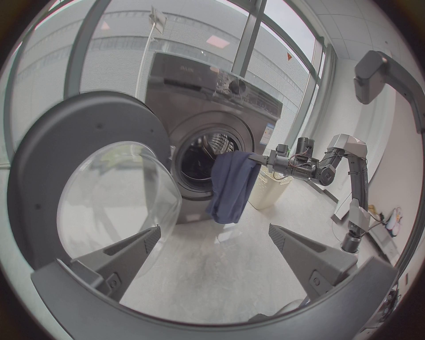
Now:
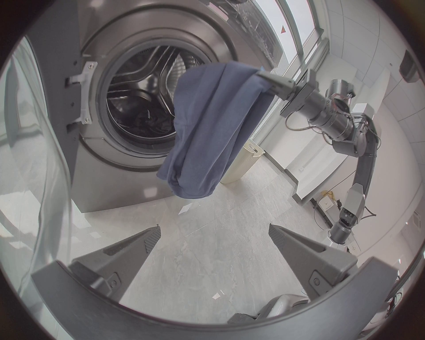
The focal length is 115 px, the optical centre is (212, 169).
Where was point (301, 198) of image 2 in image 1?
[339, 218]
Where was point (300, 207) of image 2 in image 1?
[339, 227]
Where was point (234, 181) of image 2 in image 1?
[267, 207]
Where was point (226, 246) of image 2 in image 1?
[256, 259]
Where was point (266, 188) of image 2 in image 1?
[301, 211]
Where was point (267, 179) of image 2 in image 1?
[302, 202]
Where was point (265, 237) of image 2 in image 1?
hidden
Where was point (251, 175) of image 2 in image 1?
[285, 200]
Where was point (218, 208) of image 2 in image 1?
[252, 229]
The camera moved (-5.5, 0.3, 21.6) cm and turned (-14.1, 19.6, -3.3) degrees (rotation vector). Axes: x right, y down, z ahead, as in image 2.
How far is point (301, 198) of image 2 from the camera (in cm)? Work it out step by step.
Match in image 1: (339, 218)
Lens distortion: too large to triangulate
Depth ≈ 139.7 cm
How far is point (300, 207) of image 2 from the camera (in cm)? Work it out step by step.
Match in image 1: (339, 227)
Lens distortion: too large to triangulate
Depth ≈ 142.3 cm
